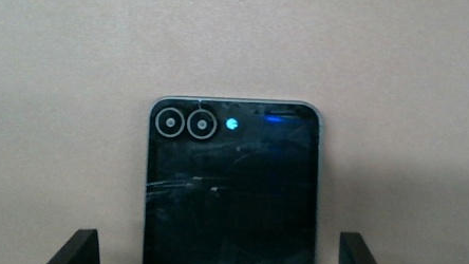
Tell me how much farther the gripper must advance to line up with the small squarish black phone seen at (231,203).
0.008 m

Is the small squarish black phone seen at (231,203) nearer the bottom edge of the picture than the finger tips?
no

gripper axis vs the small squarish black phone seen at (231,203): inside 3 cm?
yes

